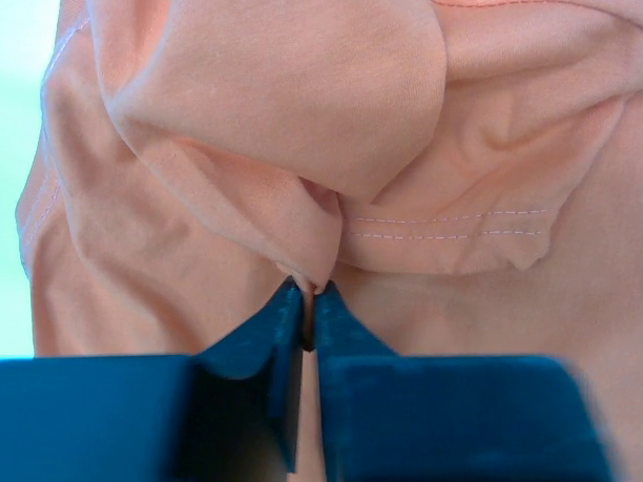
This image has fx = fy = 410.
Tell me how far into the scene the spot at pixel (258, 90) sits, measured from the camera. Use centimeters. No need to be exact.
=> Maybe 11 centimeters.
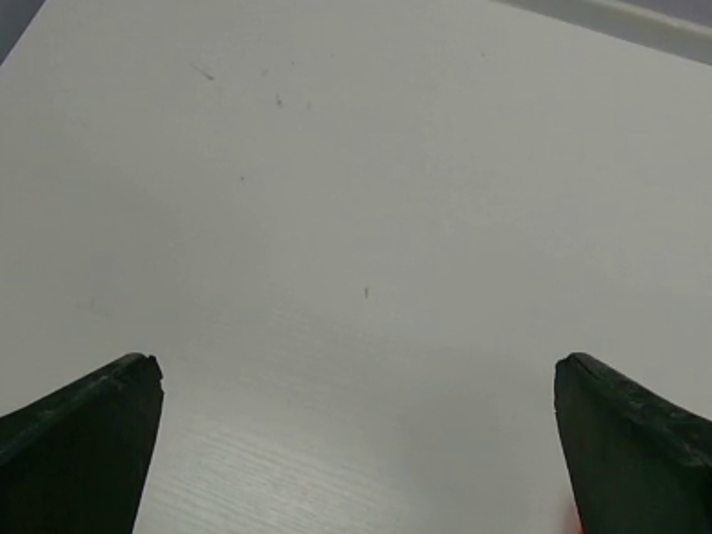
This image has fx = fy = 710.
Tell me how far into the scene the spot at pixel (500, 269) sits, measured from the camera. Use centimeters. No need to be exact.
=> Maybe 42 centimeters.
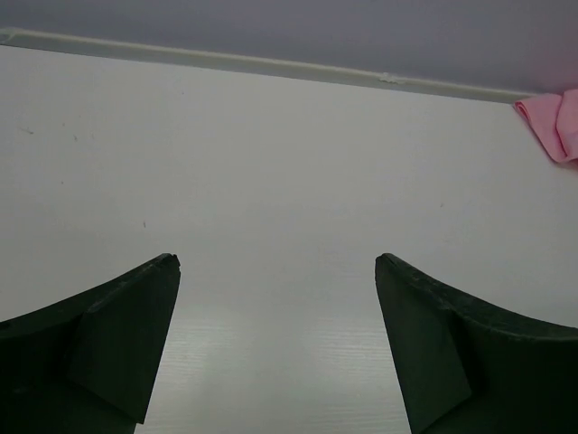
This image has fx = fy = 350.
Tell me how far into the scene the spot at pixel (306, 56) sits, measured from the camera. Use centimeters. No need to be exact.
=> Maybe 53 centimeters.
